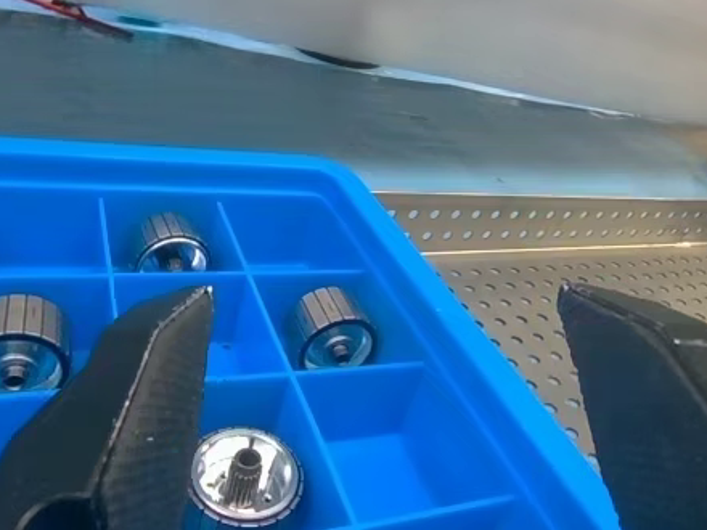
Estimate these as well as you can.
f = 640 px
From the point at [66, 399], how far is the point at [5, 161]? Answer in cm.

20.0 centimeters

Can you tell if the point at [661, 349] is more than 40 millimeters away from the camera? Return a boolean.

True

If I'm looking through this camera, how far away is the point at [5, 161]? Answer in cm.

23.2 centimeters

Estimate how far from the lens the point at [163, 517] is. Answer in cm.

7.5 centimeters

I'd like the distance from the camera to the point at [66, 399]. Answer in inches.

2.7 inches

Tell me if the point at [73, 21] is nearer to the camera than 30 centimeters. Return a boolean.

False

